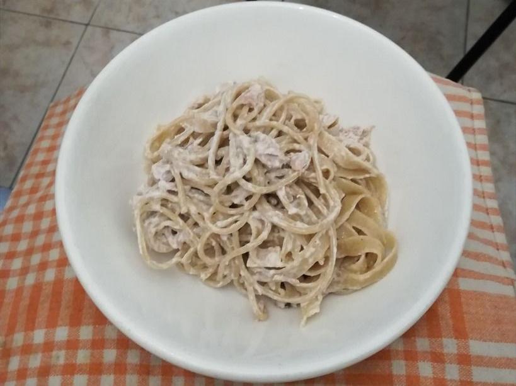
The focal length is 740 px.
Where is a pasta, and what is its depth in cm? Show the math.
Pixel: (264, 199)
Endpoints: (145, 157), (395, 242)
Size in the image = sqrt((395 - 145)^2 + (242 - 157)^2) = 264 px
Actual size ≈ 14.0 cm
Distance from the camera = focal length * actual size / size in the image = 740 * 14.0 / 264 = 39.2 cm
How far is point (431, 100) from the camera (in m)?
0.391
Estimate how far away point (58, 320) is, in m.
0.415
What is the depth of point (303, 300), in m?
0.380
